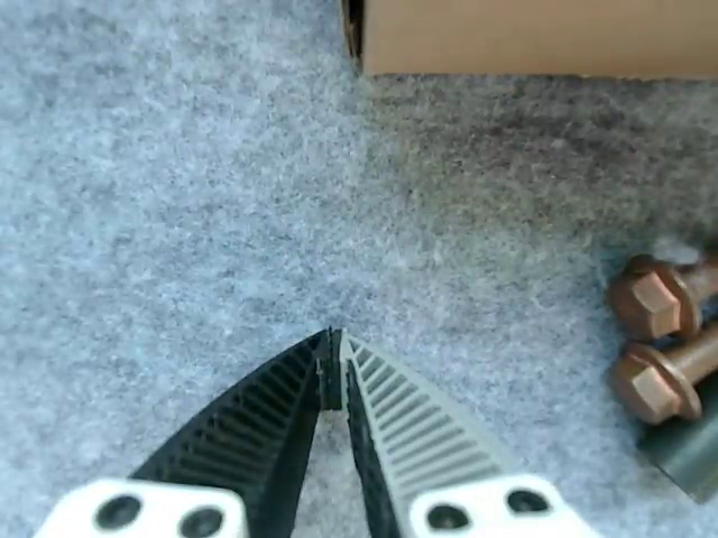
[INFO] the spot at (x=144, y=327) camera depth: 117 millimetres
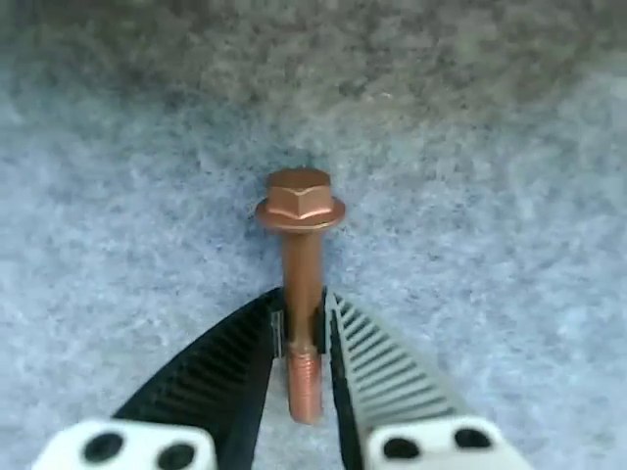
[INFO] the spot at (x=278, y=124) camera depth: 99 millimetres
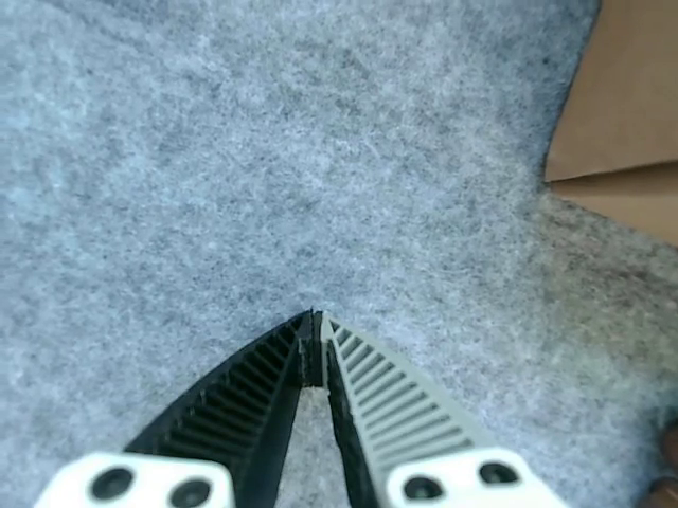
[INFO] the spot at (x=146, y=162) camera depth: 115 millimetres
